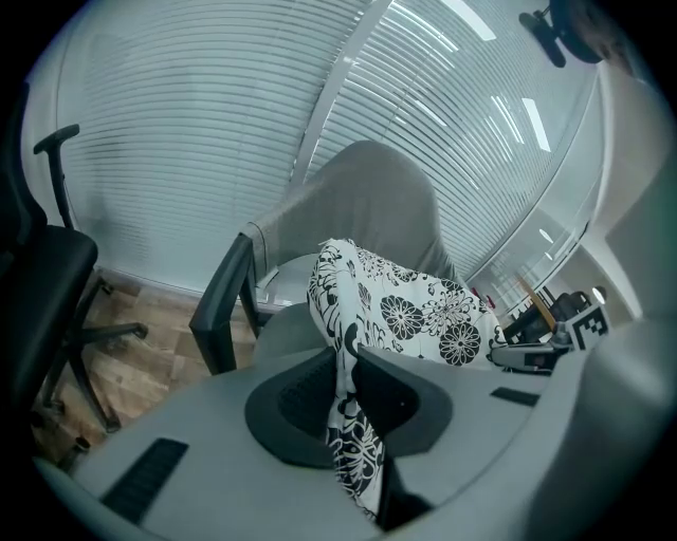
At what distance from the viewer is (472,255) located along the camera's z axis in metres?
0.705

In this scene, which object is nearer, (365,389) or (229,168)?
(365,389)

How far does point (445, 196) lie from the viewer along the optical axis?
46.5cm

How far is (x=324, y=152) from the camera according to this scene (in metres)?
0.354

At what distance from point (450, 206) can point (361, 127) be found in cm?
41.5

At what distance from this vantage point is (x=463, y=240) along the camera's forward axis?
0.622m

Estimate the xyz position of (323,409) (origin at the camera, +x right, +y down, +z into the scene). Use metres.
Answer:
(-0.010, 0.094, 0.085)

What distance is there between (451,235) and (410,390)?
0.728 meters

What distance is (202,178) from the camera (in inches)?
13.01

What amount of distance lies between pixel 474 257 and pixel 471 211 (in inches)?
13.30

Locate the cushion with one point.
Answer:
(407, 308)

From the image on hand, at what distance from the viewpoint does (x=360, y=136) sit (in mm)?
333

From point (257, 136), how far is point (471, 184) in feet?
2.232

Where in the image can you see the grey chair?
(360,194)

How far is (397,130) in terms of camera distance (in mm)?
321

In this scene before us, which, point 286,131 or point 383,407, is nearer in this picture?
point 383,407

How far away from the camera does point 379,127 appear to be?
316mm

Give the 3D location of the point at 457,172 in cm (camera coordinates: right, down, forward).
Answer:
(38.7, -30.9, 40.3)

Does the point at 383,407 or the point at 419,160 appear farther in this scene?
the point at 419,160
